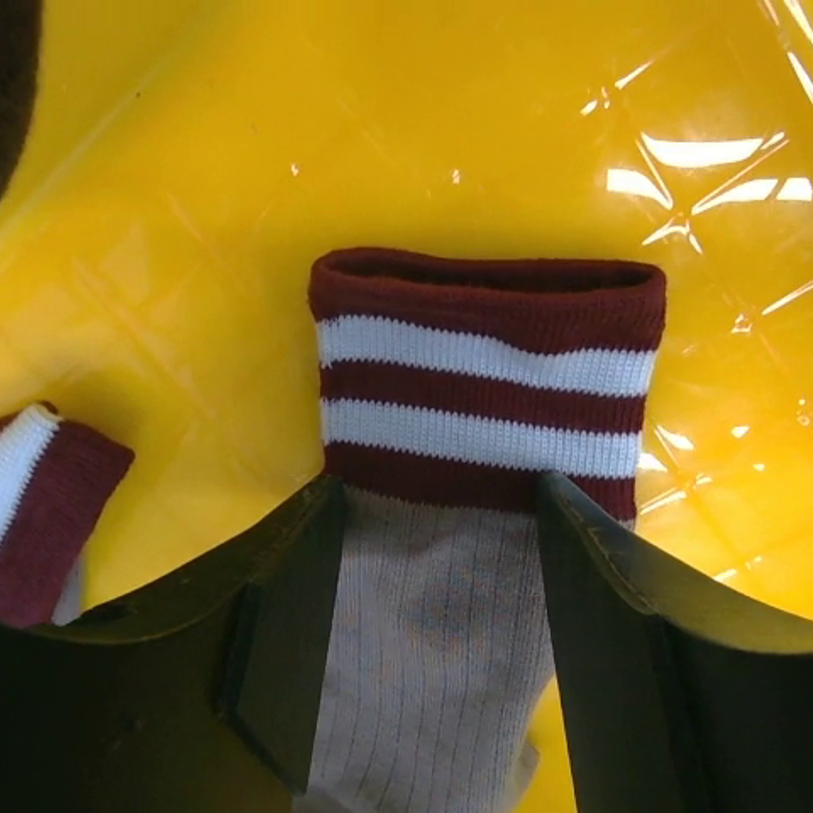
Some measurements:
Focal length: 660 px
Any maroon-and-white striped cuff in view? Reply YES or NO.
YES
